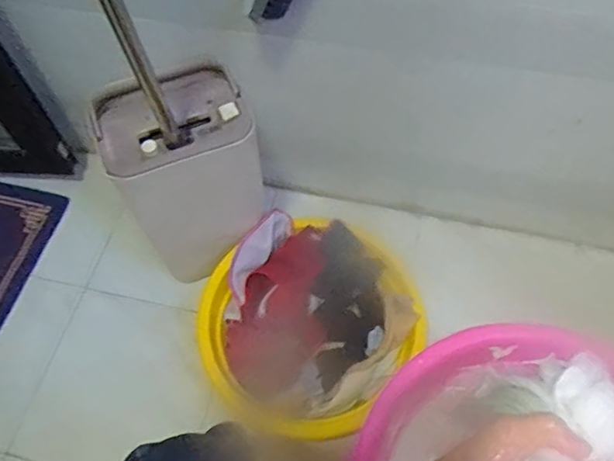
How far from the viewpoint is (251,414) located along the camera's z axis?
0.810 metres

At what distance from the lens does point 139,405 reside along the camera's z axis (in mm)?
897

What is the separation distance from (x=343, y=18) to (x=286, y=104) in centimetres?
17.9

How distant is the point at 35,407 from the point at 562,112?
1.017 m

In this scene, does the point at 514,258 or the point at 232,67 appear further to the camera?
the point at 514,258

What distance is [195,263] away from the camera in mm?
1016

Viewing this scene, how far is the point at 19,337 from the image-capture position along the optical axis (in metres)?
0.932

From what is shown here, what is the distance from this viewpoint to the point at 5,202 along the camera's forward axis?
1086mm

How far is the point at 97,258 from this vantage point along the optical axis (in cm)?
99.8

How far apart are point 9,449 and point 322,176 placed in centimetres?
69.7

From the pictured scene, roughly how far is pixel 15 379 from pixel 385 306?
0.634 m

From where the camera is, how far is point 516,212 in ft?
3.412

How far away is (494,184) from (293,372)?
52.5 centimetres

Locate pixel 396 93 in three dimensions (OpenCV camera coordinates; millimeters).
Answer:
(152, -232, 898)

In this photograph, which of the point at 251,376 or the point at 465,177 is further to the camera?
the point at 465,177

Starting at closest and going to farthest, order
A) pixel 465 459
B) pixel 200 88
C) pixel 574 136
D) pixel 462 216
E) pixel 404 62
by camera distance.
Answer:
pixel 465 459, pixel 200 88, pixel 404 62, pixel 574 136, pixel 462 216

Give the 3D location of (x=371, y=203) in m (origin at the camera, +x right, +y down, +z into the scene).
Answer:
(0.132, -0.055, 1.081)

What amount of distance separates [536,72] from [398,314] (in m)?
0.454

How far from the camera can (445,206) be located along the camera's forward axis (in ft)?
3.472

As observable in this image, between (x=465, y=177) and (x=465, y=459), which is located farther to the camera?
(x=465, y=177)

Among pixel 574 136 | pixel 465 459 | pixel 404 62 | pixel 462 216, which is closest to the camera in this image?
pixel 465 459

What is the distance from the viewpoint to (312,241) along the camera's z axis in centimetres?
91.6

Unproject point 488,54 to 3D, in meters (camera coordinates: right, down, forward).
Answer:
(0.290, -0.281, 0.846)
